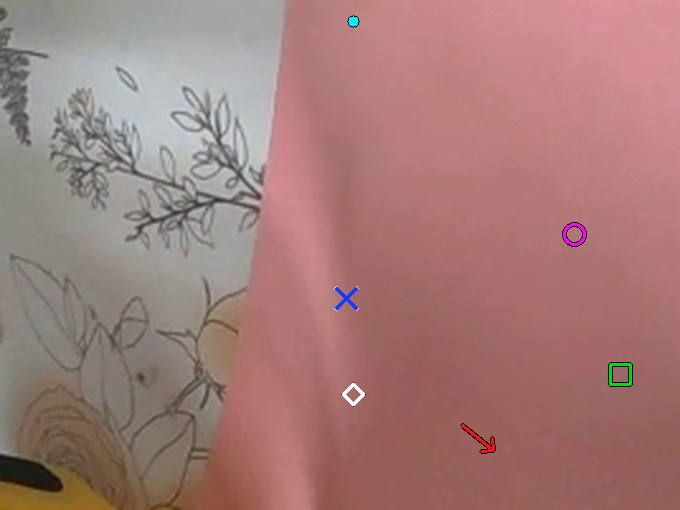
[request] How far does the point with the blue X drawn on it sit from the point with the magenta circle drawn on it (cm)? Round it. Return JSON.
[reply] {"answer_cm": 3}
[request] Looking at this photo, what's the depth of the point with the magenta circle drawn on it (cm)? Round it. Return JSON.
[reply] {"answer_cm": 10}
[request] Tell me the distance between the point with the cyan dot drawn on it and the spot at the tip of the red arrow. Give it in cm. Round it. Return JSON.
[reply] {"answer_cm": 5}
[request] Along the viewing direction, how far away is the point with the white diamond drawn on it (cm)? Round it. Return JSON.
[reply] {"answer_cm": 12}
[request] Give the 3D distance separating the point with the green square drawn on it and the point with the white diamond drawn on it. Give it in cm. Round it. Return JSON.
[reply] {"answer_cm": 3}
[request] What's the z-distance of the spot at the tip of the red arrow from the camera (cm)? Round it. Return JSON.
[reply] {"answer_cm": 10}
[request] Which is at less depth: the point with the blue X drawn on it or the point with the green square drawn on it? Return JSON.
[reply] {"answer": "point with the green square drawn on it"}
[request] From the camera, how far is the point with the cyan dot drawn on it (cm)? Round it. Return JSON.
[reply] {"answer_cm": 12}
